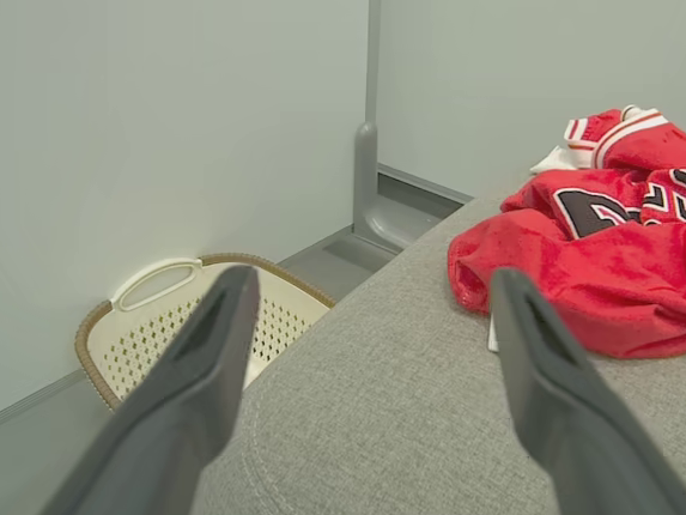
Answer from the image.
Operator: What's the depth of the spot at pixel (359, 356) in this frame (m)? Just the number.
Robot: 0.318
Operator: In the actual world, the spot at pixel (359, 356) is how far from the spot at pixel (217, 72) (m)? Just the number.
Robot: 0.429
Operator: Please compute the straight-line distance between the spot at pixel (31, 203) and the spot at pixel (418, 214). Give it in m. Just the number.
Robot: 0.717
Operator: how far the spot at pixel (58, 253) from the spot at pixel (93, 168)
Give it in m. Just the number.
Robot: 0.091
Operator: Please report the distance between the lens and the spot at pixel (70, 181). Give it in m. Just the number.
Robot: 0.557
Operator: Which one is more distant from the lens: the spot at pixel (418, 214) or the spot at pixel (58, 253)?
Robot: spot at pixel (418, 214)
